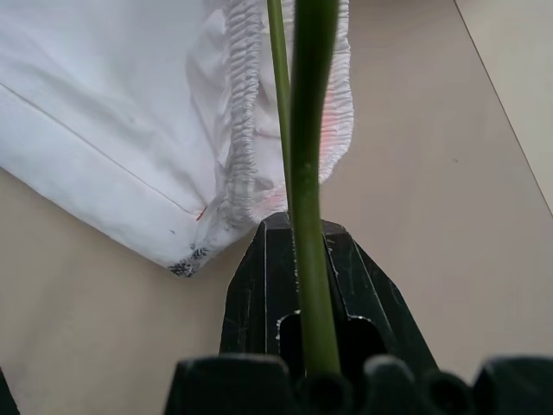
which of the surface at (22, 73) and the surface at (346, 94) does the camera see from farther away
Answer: surface at (22, 73)
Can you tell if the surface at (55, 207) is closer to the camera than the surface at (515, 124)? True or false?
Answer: True
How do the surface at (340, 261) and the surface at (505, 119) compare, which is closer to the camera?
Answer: surface at (340, 261)
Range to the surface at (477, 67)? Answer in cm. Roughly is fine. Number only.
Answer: 29
